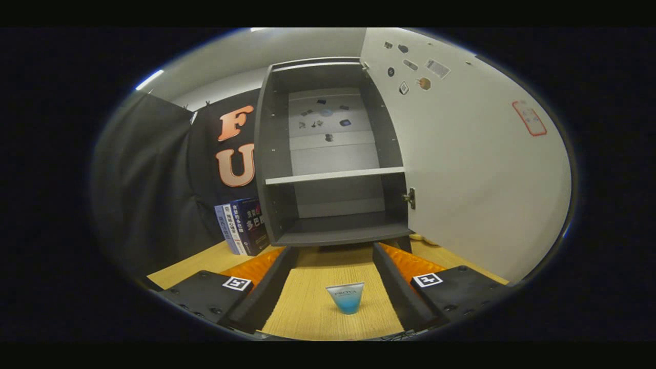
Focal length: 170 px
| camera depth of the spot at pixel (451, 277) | 6.6 centimetres. |
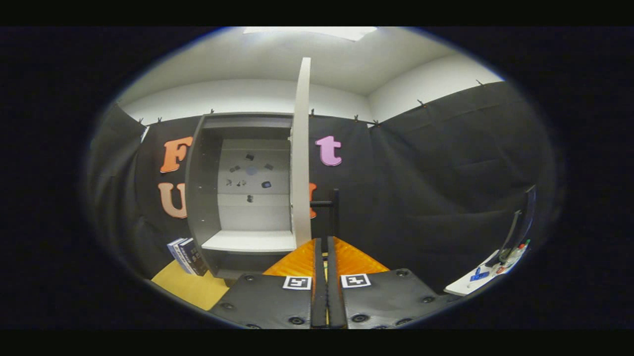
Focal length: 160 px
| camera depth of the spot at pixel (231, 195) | 58.8 centimetres. |
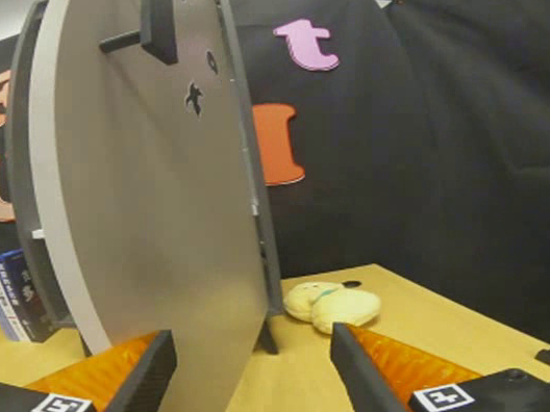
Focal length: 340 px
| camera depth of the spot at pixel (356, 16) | 111.9 centimetres. |
